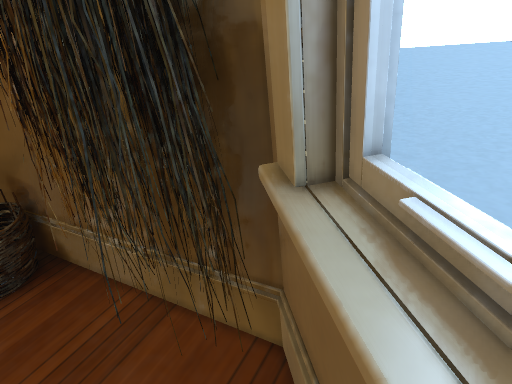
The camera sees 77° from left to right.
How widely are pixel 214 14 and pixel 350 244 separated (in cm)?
53.2

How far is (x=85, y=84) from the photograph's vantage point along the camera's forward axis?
59.1 cm

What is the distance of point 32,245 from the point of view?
1411 millimetres

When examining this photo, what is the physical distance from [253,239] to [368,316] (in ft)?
1.99

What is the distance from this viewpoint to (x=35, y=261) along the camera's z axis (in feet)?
4.76

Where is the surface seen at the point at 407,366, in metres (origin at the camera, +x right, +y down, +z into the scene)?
(0.106, 0.123, 0.228)

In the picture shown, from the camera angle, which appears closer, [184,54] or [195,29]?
[184,54]

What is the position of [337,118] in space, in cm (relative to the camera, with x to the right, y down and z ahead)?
(11.4, -10.3, 45.5)

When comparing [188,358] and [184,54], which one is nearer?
[184,54]

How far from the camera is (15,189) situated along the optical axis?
1.48 meters

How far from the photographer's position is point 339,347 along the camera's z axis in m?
0.48

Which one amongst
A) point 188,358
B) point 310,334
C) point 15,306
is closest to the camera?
point 310,334

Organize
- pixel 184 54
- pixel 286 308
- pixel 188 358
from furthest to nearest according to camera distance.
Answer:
1. pixel 188 358
2. pixel 286 308
3. pixel 184 54

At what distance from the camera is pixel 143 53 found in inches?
22.05

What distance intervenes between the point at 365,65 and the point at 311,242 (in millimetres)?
213

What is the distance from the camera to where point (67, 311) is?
3.960 ft

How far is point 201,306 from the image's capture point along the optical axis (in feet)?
3.62

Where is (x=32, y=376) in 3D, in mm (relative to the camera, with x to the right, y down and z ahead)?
(-673, 555, 977)

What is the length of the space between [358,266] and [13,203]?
1.64 m

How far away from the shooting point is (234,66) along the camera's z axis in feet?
2.20

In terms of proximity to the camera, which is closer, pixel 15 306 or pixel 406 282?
pixel 406 282

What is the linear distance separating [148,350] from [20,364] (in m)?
0.41

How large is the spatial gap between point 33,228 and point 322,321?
151.8cm
